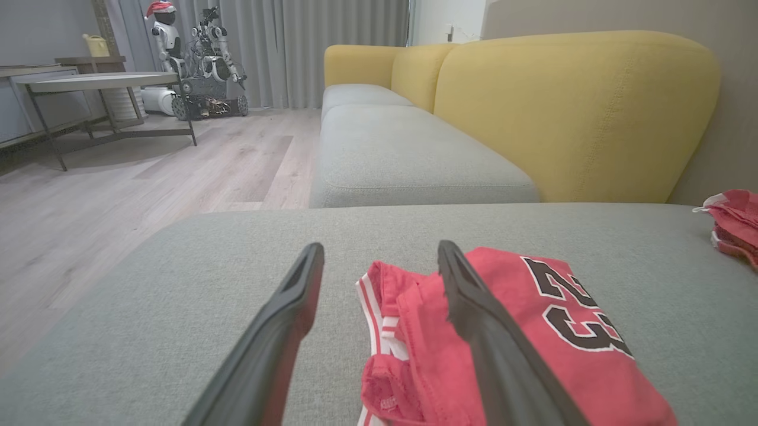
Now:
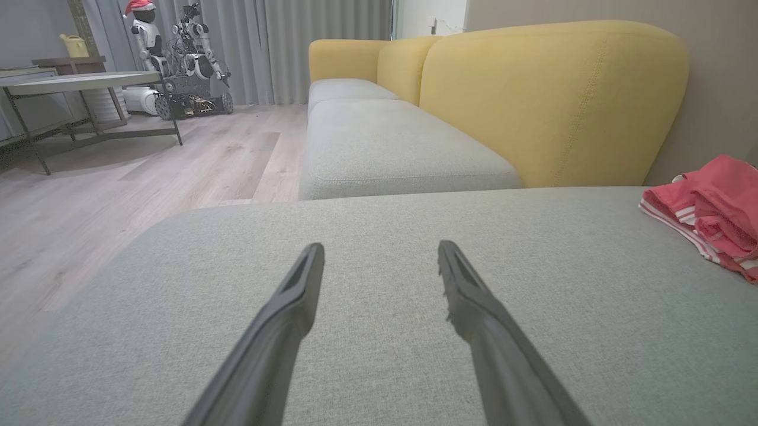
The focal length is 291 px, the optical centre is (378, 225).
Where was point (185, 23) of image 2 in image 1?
[204, 26]
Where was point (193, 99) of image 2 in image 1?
[209, 101]
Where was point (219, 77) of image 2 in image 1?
[235, 79]
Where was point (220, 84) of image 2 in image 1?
[236, 86]
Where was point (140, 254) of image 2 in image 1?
[144, 261]
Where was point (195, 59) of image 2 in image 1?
[213, 61]
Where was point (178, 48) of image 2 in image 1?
[196, 50]
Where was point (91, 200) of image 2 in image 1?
[105, 198]
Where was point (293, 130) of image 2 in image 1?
[306, 134]
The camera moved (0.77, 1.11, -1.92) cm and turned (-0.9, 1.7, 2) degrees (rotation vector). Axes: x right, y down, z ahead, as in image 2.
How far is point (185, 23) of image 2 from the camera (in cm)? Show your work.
In image 1: (204, 26)
Lens distortion: too large to triangulate
Estimated depth: about 263.3 cm
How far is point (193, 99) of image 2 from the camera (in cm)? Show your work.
In image 1: (209, 101)
Lens distortion: small
With the camera's turn undone = (209, 101) rotated by (0.9, -1.7, -2) degrees = (192, 100)
Parallax in x = 192 - 193 = -1 px, too small to triangulate
Estimated depth: about 271.1 cm
